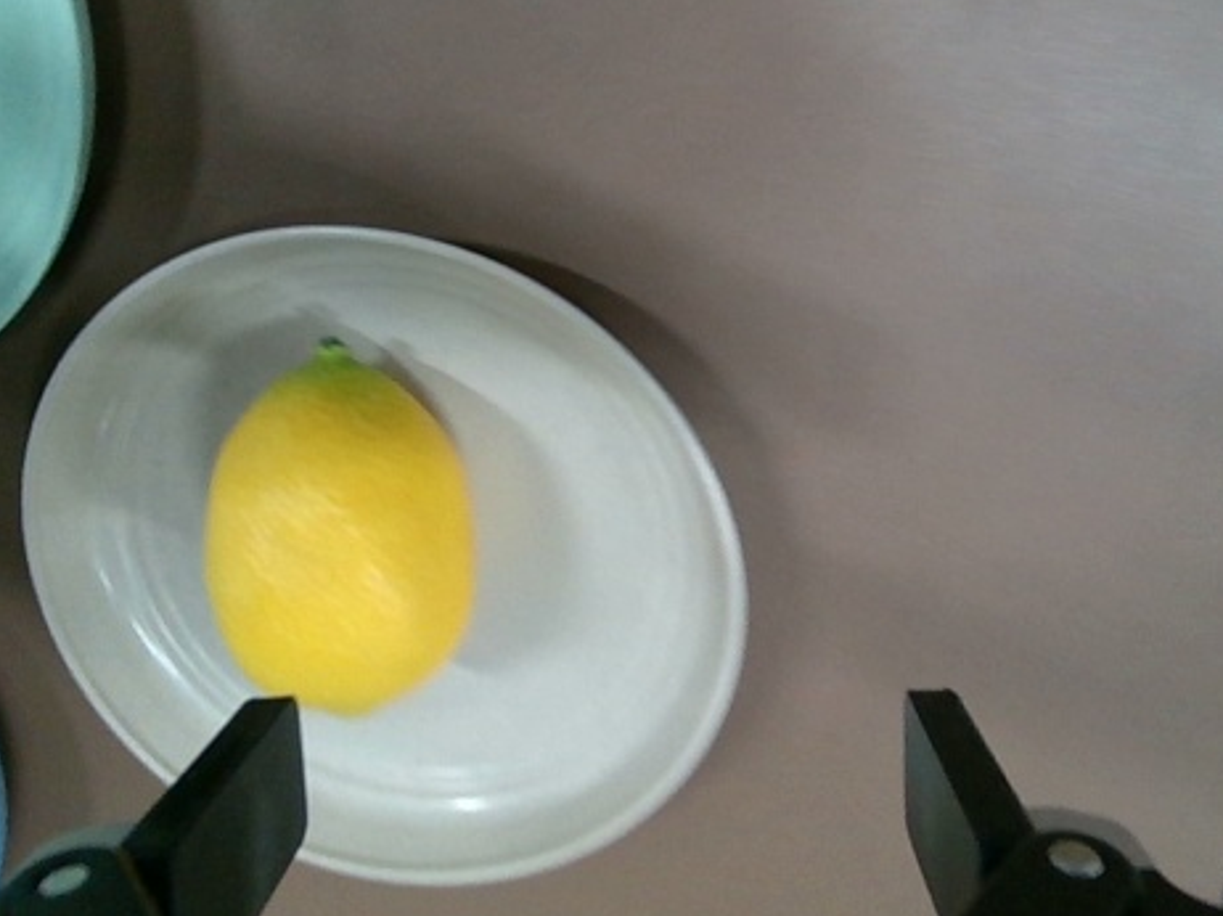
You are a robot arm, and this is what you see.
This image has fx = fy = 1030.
**Question:** Can you tell me if the plate seen at (615, 565) is right or left of the lemon in this shot?
[A] right [B] left
**Answer:** A

**Question:** Does the lemon come in narrower than 4 centimeters?
[A] No [B] Yes
**Answer:** A

